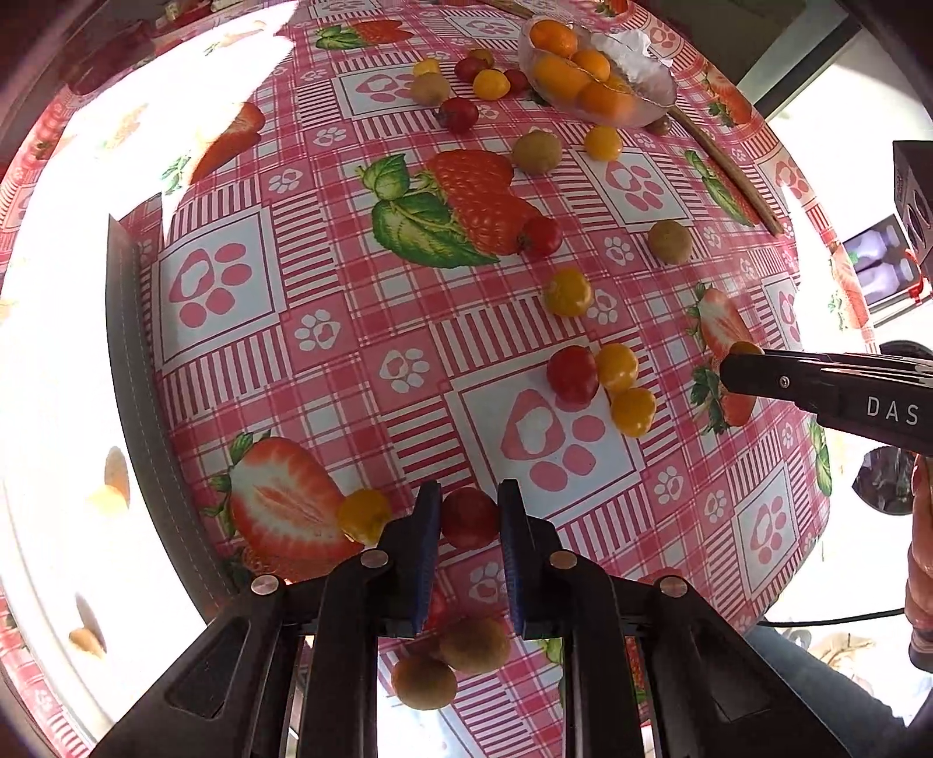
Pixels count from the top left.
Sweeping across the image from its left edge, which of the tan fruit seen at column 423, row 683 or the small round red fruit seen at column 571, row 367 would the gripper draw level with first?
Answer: the tan fruit
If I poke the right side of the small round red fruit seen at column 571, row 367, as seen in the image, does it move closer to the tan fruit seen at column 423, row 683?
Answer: yes
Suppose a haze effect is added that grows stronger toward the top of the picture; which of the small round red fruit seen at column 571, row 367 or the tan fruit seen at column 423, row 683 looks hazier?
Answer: the small round red fruit
